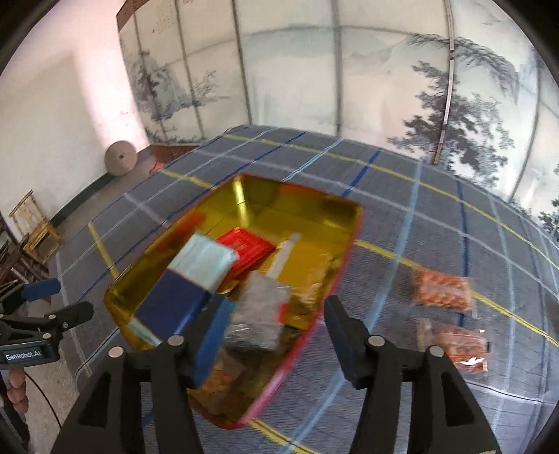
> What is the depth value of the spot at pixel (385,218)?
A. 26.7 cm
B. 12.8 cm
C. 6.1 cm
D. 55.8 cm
A
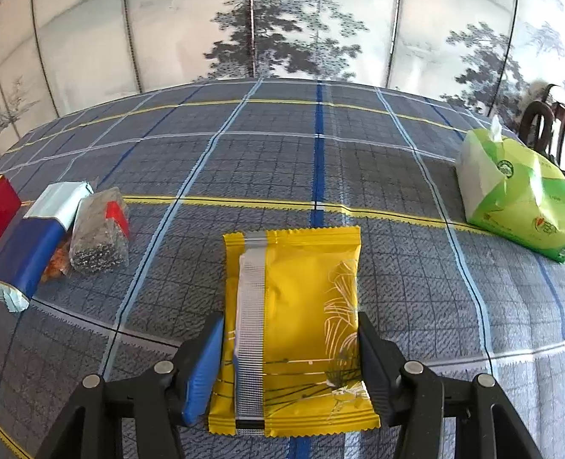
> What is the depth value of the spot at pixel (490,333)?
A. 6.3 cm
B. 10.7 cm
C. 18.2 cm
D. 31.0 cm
B
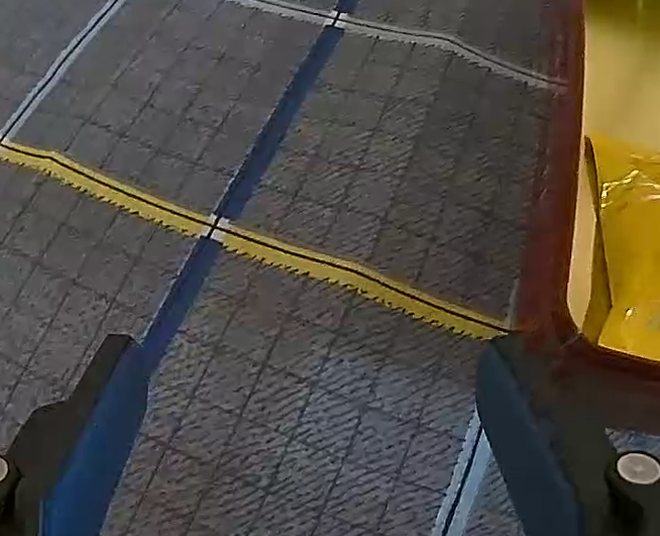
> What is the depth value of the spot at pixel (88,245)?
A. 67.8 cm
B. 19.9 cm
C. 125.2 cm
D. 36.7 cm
B
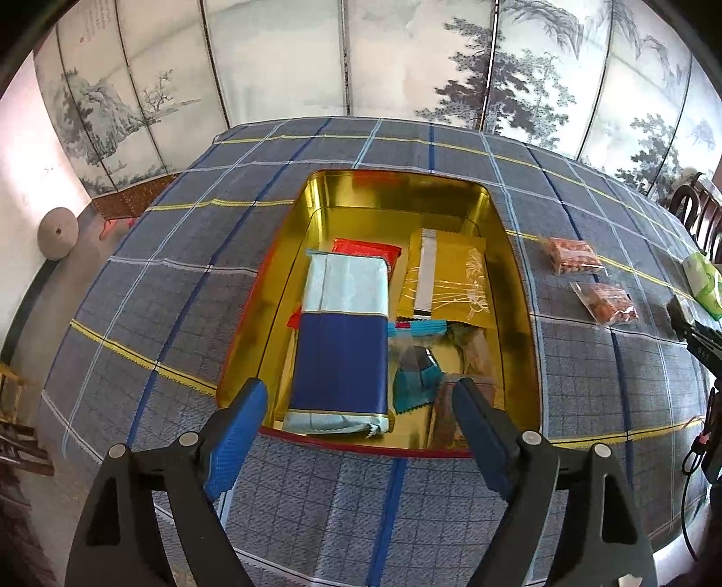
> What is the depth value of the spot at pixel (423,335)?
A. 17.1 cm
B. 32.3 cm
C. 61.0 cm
A
